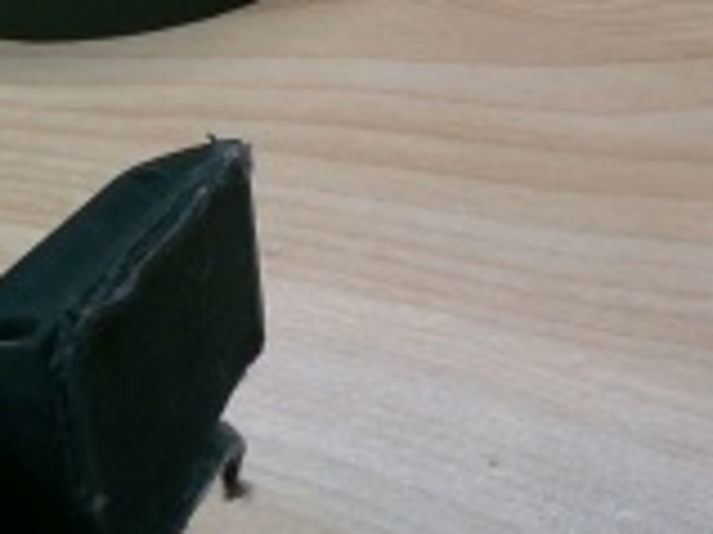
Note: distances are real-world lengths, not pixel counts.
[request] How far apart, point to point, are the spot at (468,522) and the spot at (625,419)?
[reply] Approx. 1.2 inches
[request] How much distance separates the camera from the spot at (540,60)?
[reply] Approx. 8.3 inches
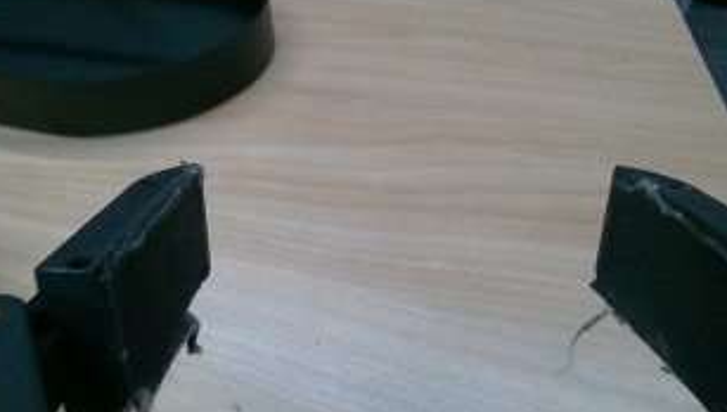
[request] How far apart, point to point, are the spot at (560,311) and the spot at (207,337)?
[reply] Approx. 4.4 inches
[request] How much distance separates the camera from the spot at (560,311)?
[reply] Approx. 6.6 inches
